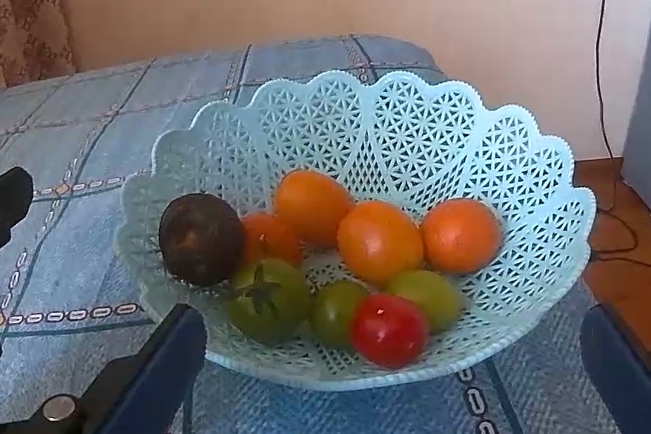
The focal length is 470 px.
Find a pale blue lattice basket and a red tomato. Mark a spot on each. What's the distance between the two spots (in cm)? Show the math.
Pale blue lattice basket: at (364, 137), depth ≈ 29.5 cm
Red tomato: at (389, 328), depth ≈ 16.0 cm
Difference across the image ≈ 8.1 cm
Depth difference = 29.5 − 16.0 = 13.5 cm
Distance = √(difference across the image² + depth difference²) = √(8.1² + 13.5²) = 15.7 cm
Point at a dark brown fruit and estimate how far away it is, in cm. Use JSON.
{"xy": [201, 239], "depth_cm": 17.9}
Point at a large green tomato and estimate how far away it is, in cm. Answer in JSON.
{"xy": [269, 300], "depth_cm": 16.8}
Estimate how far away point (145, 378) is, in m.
0.075
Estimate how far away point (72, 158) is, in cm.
32.7
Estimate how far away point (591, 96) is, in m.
1.377
